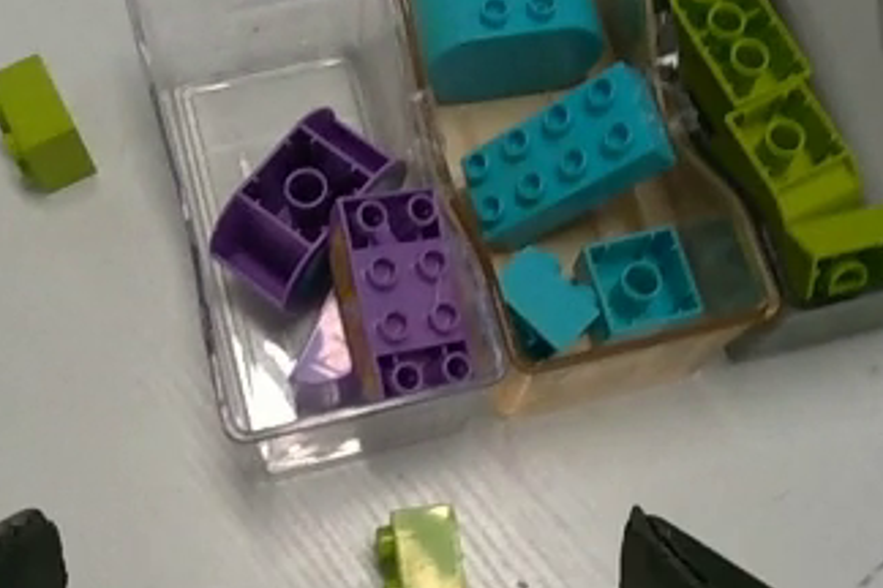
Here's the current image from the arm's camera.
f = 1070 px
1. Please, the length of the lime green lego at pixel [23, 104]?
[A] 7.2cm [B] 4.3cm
B
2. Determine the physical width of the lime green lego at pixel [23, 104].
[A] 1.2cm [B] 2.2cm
B
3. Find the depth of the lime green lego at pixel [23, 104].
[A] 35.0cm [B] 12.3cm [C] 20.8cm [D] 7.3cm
A
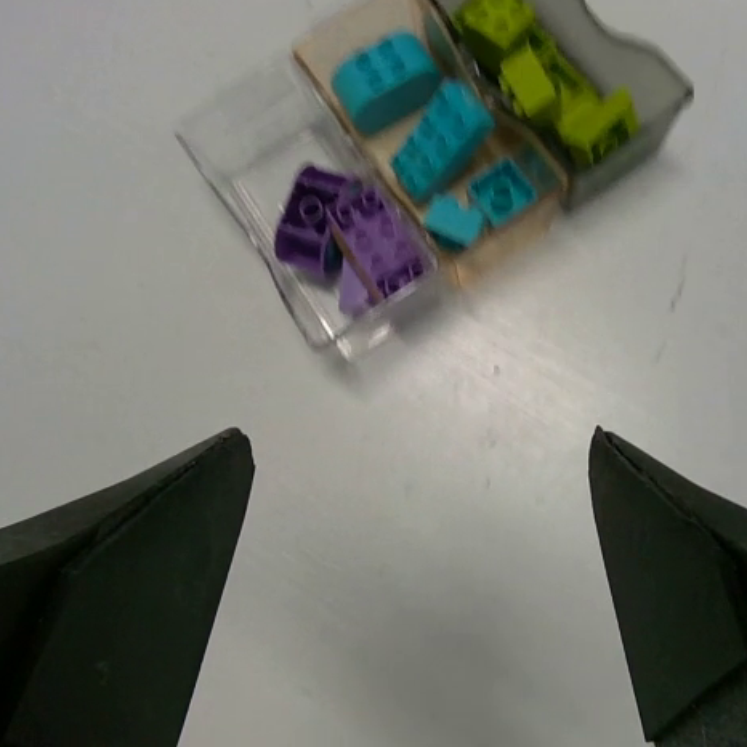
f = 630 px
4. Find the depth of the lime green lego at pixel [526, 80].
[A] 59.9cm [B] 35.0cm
B
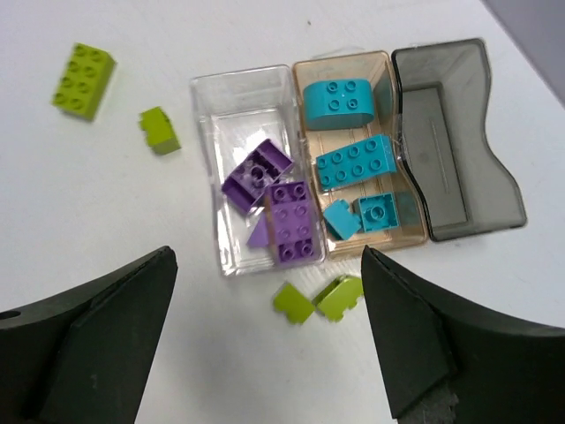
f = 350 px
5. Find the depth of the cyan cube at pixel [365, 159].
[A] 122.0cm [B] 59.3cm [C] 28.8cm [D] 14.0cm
C
